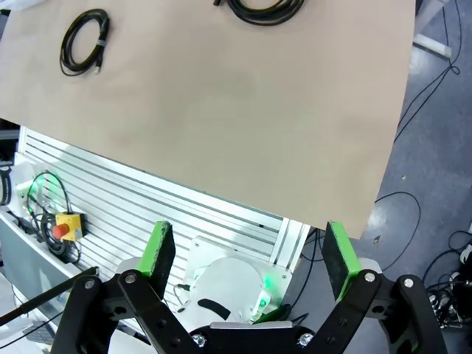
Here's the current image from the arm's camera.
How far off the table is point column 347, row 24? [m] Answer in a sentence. Measured up from the table, point column 347, row 24 is at 0.000 m.
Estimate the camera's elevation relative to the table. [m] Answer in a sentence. The lens's height over the table is 0.398 m.
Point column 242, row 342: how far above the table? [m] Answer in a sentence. Measured up from the table, point column 242, row 342 is at 0.336 m.
